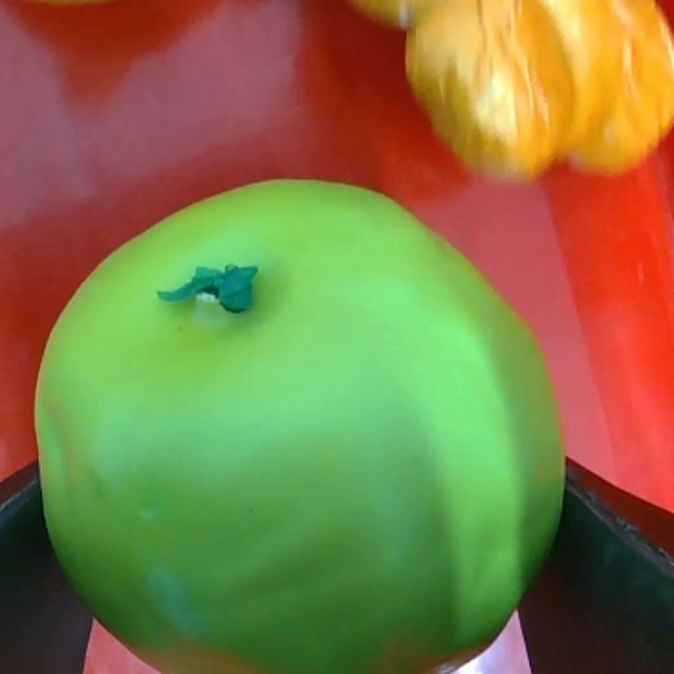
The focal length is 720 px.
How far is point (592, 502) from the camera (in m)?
0.112
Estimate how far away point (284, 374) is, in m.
0.094
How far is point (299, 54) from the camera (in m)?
0.167
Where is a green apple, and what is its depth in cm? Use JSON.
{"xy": [301, 444], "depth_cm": 9.3}
